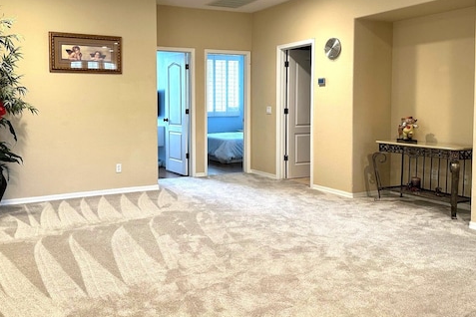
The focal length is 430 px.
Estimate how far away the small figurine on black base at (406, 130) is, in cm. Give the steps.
Edges: (407, 116), (407, 142)
True size: about 31.0 cm
Size in pixels = 142 - 116 = 26 px
Distance from the camera = focal length * true size / size in pixels = 430 * 31.0 / 26 = 512.7 cm
